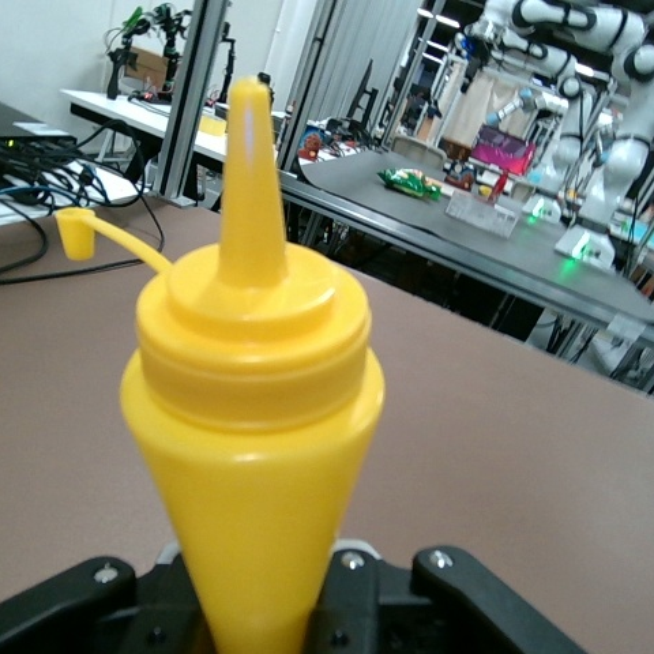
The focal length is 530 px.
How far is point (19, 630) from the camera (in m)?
0.094
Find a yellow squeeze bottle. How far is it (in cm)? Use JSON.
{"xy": [252, 387], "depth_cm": 6.6}
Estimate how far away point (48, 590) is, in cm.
10.6
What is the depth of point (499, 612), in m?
0.094
